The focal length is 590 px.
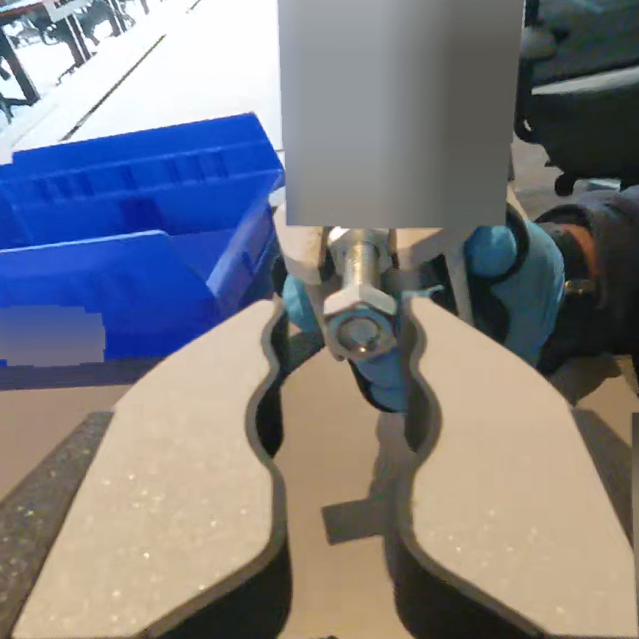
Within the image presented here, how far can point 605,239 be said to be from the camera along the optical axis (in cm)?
31.3

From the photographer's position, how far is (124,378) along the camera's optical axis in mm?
425

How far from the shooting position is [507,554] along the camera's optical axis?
6.7cm

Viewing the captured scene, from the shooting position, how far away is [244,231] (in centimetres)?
44.9

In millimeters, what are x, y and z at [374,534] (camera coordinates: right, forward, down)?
(27, 276, 104)

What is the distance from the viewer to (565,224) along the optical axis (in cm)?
32.5

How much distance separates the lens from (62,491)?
0.079 meters

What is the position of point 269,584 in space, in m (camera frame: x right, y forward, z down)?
(-0.006, 0.069, 0.032)

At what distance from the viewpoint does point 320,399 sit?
0.362 m

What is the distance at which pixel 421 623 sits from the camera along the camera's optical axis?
0.071m

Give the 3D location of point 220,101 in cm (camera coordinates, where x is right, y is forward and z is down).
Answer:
(-15.5, 98.5, -34.5)

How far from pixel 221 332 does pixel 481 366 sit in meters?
0.048

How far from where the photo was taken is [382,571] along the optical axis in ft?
0.853
